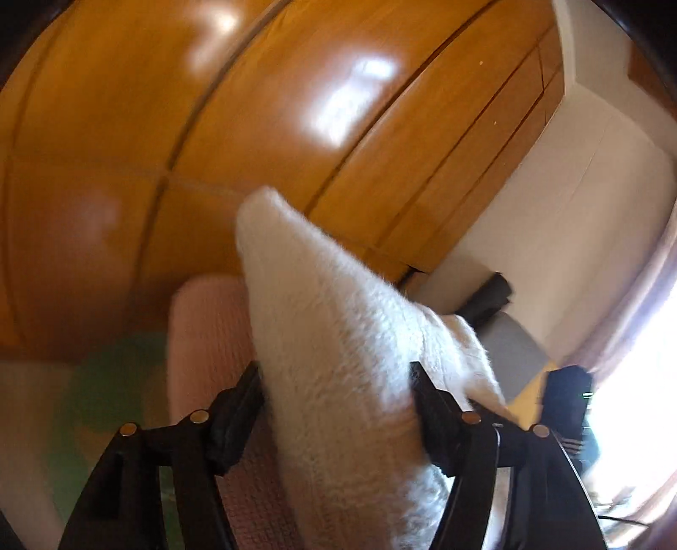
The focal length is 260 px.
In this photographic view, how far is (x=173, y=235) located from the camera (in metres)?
0.512

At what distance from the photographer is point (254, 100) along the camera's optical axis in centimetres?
40.4

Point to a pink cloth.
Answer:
[207,334]

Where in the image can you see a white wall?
[571,212]

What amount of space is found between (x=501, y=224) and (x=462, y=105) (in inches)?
38.41

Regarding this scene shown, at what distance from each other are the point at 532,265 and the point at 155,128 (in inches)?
70.80

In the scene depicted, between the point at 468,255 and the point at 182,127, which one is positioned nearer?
the point at 182,127

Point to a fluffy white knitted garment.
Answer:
(334,351)

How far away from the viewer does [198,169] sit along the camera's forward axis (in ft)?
1.471

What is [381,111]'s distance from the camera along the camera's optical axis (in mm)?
572

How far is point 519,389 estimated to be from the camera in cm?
99.7

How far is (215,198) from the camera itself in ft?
1.700

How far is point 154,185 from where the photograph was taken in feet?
1.333

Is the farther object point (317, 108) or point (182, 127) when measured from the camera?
point (317, 108)

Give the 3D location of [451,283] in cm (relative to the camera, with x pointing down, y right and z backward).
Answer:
(-4.8, 77.6, -159.6)

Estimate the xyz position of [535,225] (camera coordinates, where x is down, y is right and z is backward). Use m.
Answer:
(-0.410, 1.258, -1.230)

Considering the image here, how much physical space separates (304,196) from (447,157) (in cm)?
60.3

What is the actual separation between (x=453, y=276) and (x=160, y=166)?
1659 mm

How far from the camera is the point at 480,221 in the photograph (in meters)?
1.488

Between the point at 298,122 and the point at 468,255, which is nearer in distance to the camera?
the point at 298,122
